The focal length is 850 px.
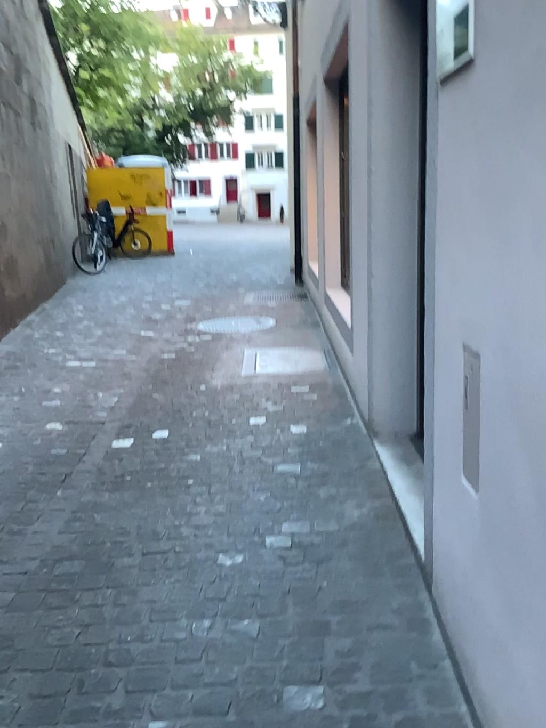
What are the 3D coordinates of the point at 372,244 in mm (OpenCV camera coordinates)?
(448, -536, 3809)

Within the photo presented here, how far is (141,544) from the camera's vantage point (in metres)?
2.96

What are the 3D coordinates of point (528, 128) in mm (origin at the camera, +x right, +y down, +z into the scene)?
(416, -383, 1376)

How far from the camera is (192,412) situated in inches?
178

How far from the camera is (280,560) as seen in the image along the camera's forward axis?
2.79 meters

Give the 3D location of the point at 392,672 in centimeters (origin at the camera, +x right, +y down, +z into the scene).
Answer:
(30, 76, 215)

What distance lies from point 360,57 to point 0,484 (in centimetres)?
241

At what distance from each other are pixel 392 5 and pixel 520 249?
2483 millimetres

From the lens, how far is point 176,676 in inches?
85.5

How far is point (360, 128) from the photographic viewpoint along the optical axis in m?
3.75

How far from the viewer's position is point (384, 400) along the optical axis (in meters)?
3.91

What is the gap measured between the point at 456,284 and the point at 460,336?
0.40 ft

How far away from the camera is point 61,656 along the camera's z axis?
7.52ft

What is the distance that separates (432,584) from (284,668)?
18.8 inches

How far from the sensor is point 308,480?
11.4ft

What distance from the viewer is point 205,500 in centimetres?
333

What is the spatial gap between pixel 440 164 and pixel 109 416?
2904 millimetres
